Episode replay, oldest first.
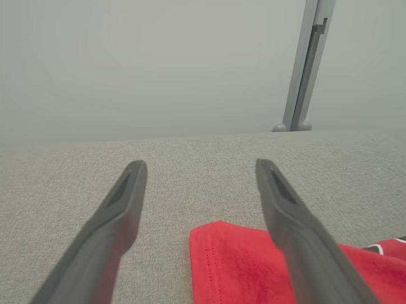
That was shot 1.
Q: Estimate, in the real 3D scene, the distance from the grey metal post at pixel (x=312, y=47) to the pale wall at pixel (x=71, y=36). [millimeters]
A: 539
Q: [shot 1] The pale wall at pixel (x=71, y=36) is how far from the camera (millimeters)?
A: 540
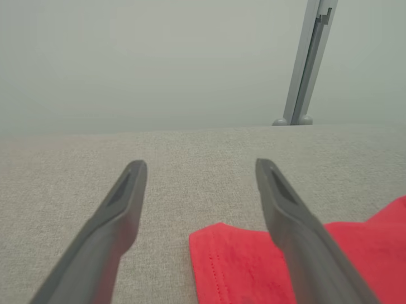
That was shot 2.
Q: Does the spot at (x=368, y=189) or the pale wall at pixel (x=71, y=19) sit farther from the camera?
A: pale wall at pixel (x=71, y=19)
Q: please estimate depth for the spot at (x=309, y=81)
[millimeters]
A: 676
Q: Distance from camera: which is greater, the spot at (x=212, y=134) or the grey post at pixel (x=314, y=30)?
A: grey post at pixel (x=314, y=30)
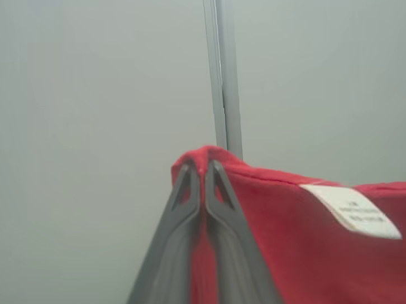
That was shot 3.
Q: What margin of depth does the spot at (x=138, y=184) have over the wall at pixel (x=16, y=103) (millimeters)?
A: 109
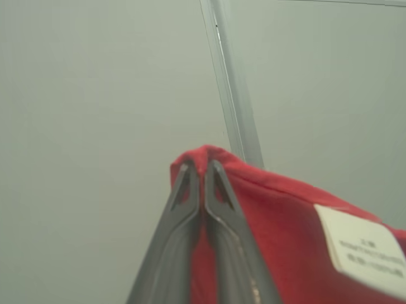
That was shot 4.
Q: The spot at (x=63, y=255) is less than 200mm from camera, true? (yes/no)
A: No.
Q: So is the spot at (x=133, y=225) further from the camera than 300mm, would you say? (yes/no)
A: Yes.
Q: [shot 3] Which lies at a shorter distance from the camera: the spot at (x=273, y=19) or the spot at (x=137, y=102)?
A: spot at (x=137, y=102)
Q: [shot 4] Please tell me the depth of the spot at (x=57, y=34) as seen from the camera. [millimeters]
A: 462
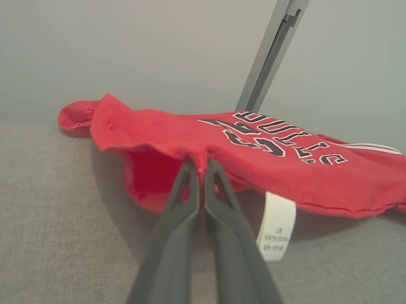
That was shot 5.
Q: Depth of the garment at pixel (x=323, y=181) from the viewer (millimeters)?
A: 210
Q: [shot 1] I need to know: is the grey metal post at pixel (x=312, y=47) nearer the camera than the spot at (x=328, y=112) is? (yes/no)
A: Yes.
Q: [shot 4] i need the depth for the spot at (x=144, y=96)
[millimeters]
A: 517
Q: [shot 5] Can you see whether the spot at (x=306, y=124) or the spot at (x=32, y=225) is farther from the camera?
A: spot at (x=306, y=124)
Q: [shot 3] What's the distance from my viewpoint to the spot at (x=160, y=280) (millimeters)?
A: 62
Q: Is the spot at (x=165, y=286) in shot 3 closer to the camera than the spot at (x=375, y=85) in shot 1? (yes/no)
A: Yes.
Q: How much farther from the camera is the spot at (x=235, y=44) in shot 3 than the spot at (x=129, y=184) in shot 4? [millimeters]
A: 163
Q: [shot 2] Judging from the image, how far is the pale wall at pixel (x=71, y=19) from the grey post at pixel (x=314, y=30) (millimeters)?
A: 514
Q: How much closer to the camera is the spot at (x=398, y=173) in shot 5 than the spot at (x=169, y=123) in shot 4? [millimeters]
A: 259
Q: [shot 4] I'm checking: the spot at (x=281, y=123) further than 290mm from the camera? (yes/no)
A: Yes.
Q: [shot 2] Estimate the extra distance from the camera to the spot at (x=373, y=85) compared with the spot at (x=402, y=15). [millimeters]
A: 95
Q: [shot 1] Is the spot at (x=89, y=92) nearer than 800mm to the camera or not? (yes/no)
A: Yes.
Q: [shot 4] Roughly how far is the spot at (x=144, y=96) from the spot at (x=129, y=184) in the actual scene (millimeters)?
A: 166
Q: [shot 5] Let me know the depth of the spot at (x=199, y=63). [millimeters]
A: 545
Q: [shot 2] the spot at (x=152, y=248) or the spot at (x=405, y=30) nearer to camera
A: spot at (x=152, y=248)
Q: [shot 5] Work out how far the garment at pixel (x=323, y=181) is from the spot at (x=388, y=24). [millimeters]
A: 620
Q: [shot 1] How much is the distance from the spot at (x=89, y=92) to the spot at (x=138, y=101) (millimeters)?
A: 108
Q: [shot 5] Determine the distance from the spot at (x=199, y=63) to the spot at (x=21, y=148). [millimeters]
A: 397
